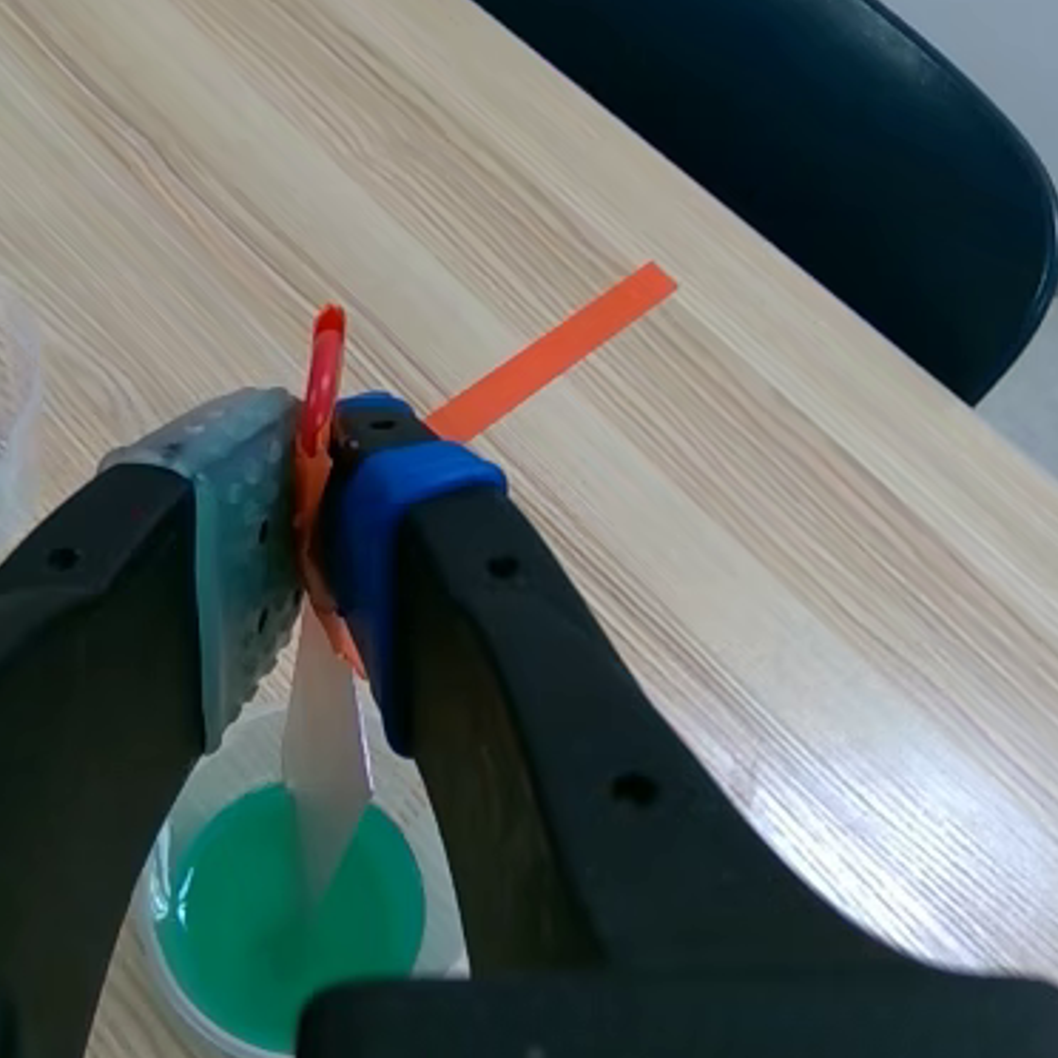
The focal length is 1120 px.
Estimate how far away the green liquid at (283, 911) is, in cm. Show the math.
True size: about 8.2 cm
Edge pixels: (178, 983), (399, 833)
Apparent size = sqrt((399 - 178)^2 + (983 - 833)^2) = 267 px
Distance = focal length * true size / apparent size = 1120 * 8.2 / 267 = 34.4 cm
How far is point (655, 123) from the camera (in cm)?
62.0
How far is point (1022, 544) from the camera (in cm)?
49.6
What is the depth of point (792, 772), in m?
0.422
